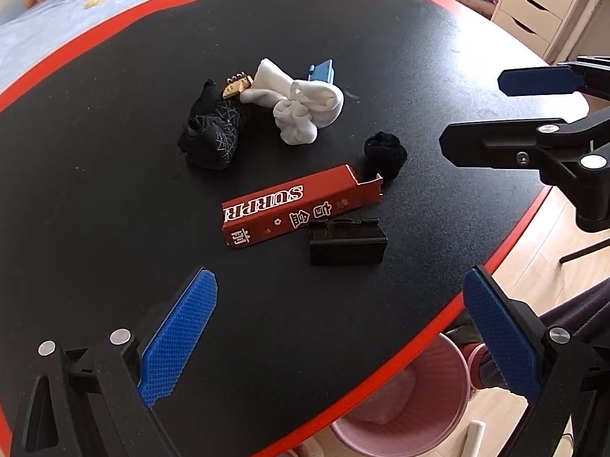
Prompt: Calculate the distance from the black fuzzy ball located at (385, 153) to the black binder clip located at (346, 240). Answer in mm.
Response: 62 mm.

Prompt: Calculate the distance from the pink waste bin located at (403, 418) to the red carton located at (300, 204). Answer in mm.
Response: 492 mm.

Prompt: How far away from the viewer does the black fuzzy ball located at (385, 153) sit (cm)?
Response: 18.5 cm.

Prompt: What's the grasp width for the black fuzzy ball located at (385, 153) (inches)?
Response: 1.1 in.

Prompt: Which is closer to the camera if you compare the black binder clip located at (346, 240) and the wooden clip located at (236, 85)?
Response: The black binder clip.

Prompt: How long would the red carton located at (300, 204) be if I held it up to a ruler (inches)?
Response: 3.7 in.

